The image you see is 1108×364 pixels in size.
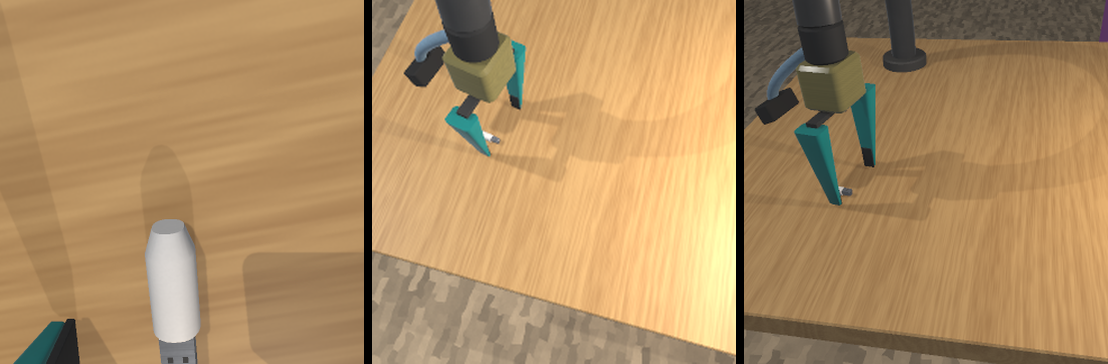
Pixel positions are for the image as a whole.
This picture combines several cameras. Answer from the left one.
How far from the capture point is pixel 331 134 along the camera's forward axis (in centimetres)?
10.3

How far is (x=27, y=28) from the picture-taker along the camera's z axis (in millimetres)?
100

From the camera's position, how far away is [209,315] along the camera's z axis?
12.4 cm

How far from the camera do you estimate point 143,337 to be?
12.8 centimetres

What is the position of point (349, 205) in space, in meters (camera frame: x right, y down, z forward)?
(0.037, 0.005, 0.109)

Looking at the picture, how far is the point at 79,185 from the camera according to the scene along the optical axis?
0.370 feet

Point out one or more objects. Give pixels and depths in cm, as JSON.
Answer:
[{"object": "plug", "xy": [174, 297], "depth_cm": 10.9}]

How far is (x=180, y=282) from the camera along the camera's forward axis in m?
0.108

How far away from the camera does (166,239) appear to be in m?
0.106

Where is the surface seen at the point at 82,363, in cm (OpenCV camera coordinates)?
(-2.5, 4.6, 13.3)

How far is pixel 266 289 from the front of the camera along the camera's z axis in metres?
0.120
